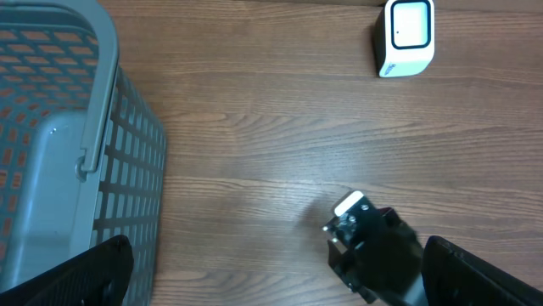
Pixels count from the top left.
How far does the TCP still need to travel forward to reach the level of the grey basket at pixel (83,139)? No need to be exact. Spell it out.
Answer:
Thirteen centimetres
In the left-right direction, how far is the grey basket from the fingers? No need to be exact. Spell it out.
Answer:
Fifteen centimetres to the left
